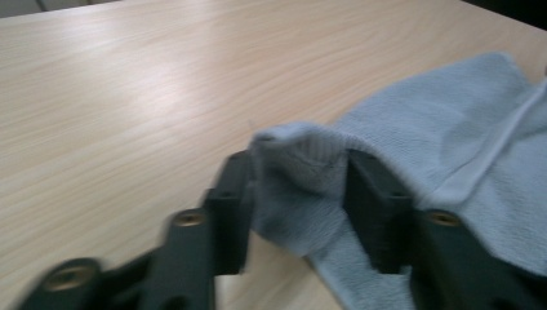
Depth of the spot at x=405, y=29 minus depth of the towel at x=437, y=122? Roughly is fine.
Around 17cm, I think.
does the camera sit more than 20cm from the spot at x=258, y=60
yes
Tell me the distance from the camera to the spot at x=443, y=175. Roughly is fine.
Roughly 18cm.
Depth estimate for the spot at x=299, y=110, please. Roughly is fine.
24cm.
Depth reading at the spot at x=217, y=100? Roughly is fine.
It's about 23cm away.
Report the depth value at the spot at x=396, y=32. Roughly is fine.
About 37cm.
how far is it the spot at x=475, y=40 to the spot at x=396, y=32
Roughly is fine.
About 12cm.
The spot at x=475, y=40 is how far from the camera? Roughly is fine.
38cm, roughly.
